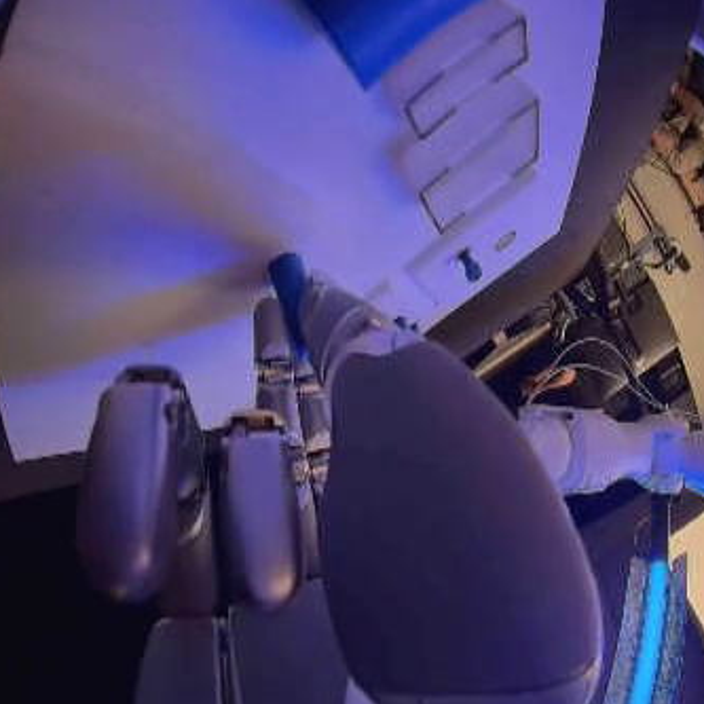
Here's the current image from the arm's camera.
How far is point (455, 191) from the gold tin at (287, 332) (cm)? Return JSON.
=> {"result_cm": null}
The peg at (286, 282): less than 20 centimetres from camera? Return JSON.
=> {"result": true}
